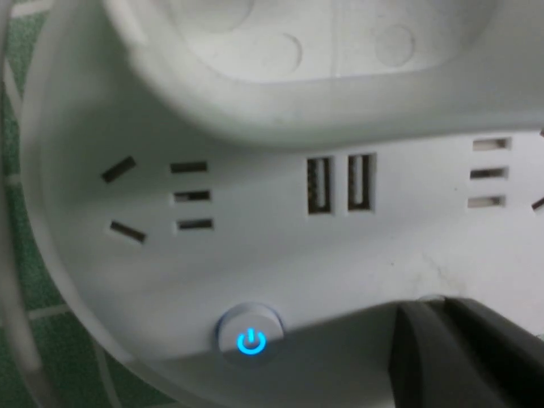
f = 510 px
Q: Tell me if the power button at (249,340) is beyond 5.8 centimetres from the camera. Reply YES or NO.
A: YES
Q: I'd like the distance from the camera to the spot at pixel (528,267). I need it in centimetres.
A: ~12.2 centimetres
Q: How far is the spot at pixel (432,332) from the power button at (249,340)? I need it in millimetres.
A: ~39 millimetres
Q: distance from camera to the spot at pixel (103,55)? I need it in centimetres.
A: ~9.6 centimetres
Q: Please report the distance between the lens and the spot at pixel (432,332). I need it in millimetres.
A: ~101 millimetres
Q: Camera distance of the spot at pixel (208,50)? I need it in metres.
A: ~0.101 metres
